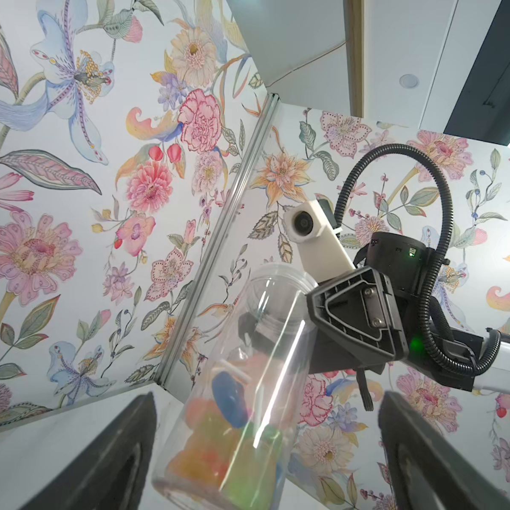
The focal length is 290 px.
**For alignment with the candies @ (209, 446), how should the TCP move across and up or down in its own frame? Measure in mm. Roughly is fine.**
25mm left; 37mm down.

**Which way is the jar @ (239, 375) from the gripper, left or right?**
Left.

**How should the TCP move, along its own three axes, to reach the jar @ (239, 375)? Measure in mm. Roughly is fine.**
15mm left; 28mm down; 37mm forward.

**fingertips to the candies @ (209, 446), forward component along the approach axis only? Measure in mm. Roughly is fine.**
10mm.

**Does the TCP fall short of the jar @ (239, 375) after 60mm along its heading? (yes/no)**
No.

